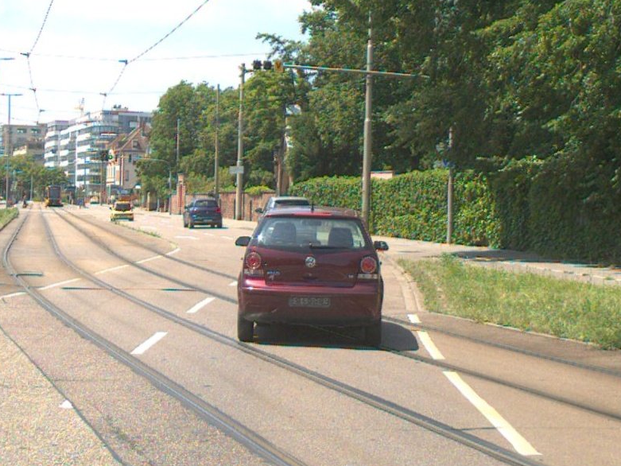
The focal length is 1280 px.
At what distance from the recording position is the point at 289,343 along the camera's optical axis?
13.9 meters

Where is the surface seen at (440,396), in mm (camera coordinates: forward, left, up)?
(10344, -1016, -1231)

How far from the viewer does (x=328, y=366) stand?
12075 millimetres

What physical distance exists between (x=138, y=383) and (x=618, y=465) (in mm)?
4196

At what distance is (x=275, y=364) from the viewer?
12117 millimetres

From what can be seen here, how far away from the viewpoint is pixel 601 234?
33.3 m

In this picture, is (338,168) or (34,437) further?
(338,168)

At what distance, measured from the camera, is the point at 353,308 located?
13465 mm

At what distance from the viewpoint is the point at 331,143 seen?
68.7 metres

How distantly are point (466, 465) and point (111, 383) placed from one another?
3.79 metres

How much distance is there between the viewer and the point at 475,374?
1181cm

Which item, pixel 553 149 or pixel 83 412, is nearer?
pixel 83 412

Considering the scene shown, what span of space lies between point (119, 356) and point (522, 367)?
12.7 ft

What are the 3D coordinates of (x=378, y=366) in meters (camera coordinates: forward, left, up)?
(12.16, -0.63, -1.18)

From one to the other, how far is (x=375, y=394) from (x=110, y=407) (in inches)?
89.9

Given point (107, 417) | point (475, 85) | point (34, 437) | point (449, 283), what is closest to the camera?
point (34, 437)

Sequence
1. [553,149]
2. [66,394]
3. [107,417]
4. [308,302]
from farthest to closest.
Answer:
1. [553,149]
2. [308,302]
3. [66,394]
4. [107,417]

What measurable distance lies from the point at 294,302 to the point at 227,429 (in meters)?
4.91

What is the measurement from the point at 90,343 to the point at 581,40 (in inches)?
706

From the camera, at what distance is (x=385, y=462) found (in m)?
7.61

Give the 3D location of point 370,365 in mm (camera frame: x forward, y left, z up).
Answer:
(12099, -550, -1176)

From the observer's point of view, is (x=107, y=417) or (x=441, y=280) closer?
(x=107, y=417)

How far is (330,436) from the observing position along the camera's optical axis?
837cm
